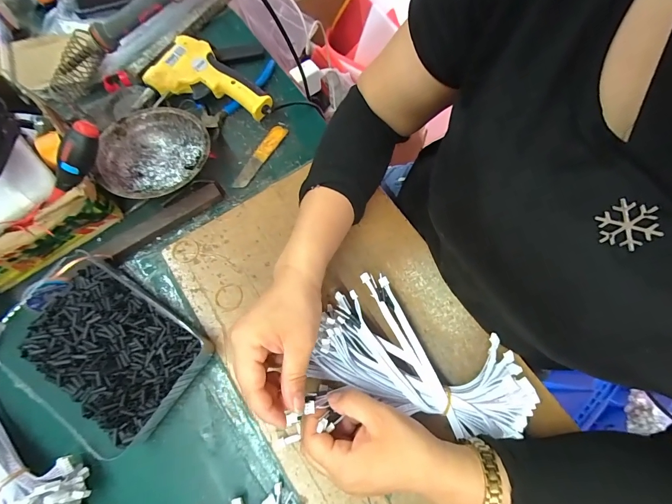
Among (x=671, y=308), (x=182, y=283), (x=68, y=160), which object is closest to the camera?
(x=671, y=308)

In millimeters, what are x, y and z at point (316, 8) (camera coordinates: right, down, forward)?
(-56, -710, 988)

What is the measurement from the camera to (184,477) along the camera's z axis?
1.062ft

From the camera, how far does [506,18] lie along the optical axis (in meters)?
0.194

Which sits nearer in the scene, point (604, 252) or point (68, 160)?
point (604, 252)

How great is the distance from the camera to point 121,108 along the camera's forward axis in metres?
0.455

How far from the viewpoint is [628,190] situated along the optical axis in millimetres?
175

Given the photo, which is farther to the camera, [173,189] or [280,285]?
[173,189]

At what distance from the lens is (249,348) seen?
256 mm

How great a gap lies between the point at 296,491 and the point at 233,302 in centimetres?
19.5

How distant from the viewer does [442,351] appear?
1.163 feet

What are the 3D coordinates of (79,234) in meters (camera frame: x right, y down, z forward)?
(-0.293, -0.020, 0.387)

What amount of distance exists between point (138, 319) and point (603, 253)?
1.291ft

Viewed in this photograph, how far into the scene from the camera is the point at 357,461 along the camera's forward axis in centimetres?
25.6

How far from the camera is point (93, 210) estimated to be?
37.0cm

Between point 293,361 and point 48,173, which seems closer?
point 293,361

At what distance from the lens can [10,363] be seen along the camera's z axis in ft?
1.098

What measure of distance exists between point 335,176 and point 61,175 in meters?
0.266

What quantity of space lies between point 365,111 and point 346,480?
353 millimetres

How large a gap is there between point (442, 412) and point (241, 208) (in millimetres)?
312

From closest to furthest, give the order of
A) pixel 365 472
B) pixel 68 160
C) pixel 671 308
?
pixel 671 308 < pixel 365 472 < pixel 68 160

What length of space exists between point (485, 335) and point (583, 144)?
22.9 centimetres

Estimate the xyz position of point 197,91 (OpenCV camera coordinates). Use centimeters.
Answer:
(-17.7, -20.6, 43.5)
